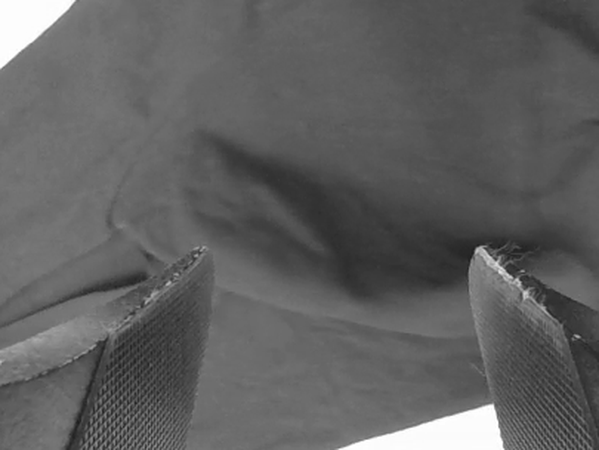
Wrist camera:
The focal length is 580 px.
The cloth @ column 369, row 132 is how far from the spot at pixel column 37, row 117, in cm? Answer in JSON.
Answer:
{"answer_cm": 17.4}
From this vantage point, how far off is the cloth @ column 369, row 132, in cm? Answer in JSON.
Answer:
{"answer_cm": 24.4}
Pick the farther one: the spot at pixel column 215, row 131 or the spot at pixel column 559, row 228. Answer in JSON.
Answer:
{"answer": "spot at pixel column 215, row 131"}
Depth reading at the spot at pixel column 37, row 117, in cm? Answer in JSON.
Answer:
{"answer_cm": 30.1}
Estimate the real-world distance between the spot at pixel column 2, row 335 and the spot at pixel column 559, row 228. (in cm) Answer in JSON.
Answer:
{"answer_cm": 32.2}
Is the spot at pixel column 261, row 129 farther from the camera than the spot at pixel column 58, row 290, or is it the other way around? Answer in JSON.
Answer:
{"answer": "spot at pixel column 58, row 290"}
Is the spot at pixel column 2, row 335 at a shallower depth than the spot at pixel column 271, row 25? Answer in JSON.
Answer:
{"answer": false}
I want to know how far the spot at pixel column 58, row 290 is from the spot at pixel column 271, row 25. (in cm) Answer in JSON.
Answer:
{"answer_cm": 19.6}
